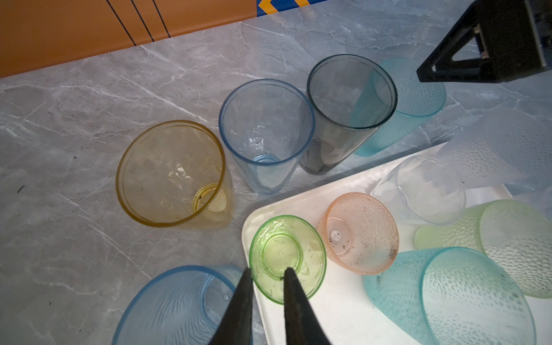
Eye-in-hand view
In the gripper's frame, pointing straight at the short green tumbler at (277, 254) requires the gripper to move down.
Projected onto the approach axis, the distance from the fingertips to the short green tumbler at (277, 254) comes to 11.8 cm.
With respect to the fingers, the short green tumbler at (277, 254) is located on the right.
